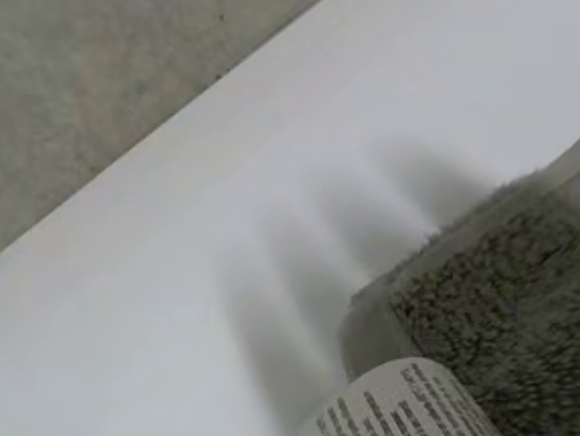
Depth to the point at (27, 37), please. about 59.0 centimetres
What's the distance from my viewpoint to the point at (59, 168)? about 62.7 centimetres
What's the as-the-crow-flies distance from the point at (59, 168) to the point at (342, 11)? about 25.1 centimetres
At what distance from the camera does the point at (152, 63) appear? about 61.1 centimetres
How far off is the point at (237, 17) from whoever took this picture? about 61.0 centimetres
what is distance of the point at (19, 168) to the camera about 62.1 centimetres
